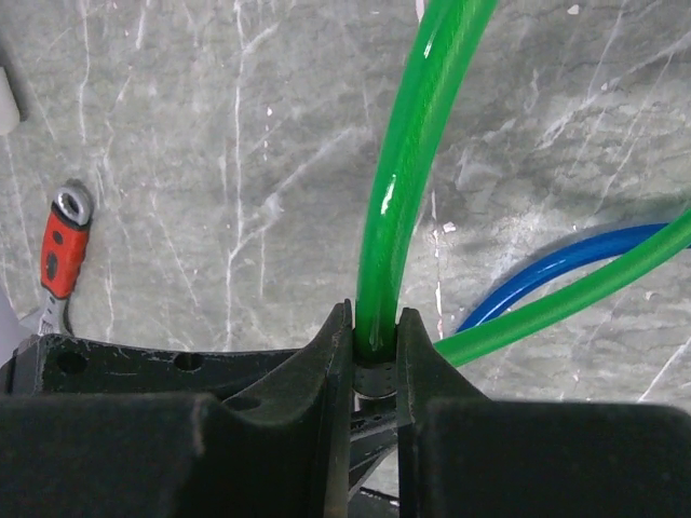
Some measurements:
The depth of the surface at (479,266) is 26.5 centimeters.
The depth of the surface at (271,300) is 36.1 centimeters.
Along the camera's viewing axis, the surface at (653,302) is 22.7 centimeters out.
